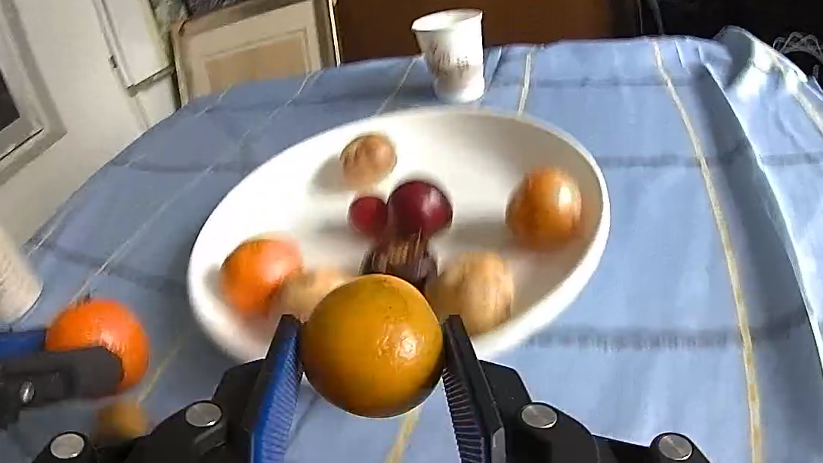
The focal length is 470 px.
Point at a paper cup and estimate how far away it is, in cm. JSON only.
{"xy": [452, 37], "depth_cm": 43.5}
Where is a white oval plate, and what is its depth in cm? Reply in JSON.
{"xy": [477, 153], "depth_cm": 34.6}
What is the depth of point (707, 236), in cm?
22.9
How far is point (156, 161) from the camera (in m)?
0.552
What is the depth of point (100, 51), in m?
1.317
